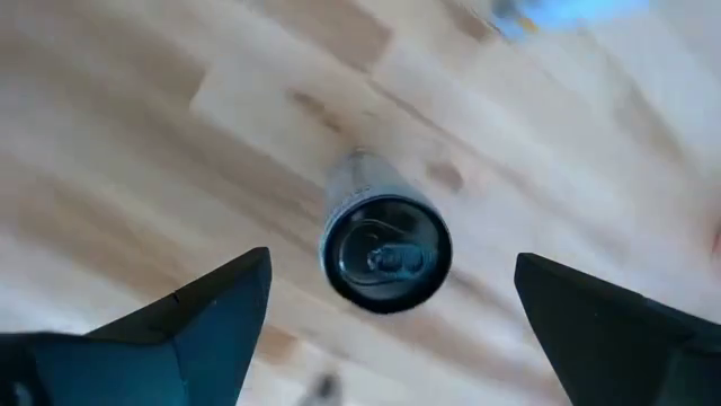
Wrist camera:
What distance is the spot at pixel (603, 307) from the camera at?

7.3 cm.

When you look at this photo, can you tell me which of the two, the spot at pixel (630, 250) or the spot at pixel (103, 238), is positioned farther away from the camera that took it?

The spot at pixel (630, 250).

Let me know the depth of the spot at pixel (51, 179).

27.6 cm.

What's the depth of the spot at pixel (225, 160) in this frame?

28.7 cm.

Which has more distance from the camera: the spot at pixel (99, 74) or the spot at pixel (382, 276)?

The spot at pixel (99, 74).

